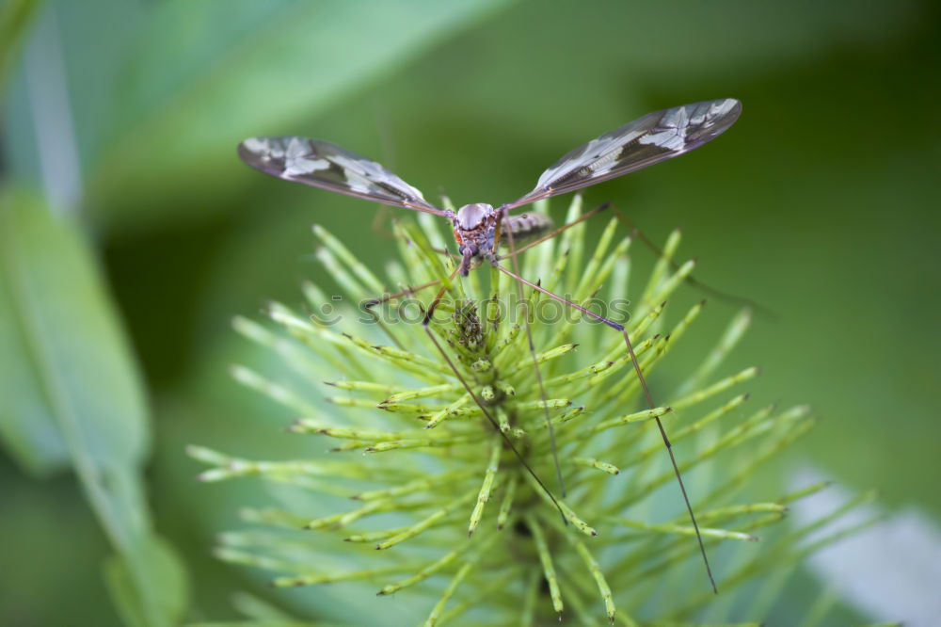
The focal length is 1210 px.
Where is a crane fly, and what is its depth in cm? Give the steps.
Pixel: (498, 222)
Edges: (242, 158), (727, 128)
Apparent span = √((727 − 242)² + (158 − 128)²) = 486 px
True span ≈ 4.8 cm
Depth = focal length × true span ÷ apparent span = 1210 × 4.8 ÷ 486 = 12.0 cm
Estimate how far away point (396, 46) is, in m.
0.163
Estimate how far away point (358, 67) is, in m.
0.165
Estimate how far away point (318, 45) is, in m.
0.167
